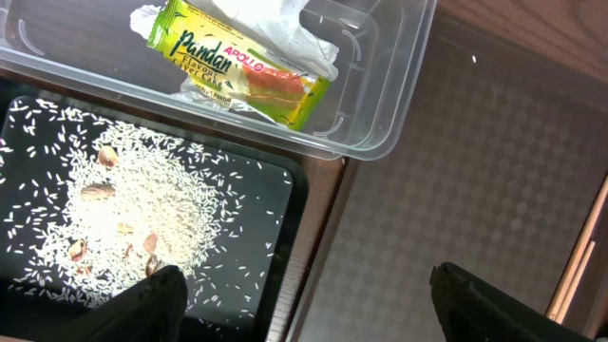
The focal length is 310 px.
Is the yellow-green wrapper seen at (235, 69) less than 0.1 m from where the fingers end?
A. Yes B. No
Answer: B.
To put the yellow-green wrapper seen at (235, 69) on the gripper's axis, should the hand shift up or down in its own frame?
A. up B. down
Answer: A.
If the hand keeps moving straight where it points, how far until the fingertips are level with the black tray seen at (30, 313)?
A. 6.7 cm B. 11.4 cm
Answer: B.
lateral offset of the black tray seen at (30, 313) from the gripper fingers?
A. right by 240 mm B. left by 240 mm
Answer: B.
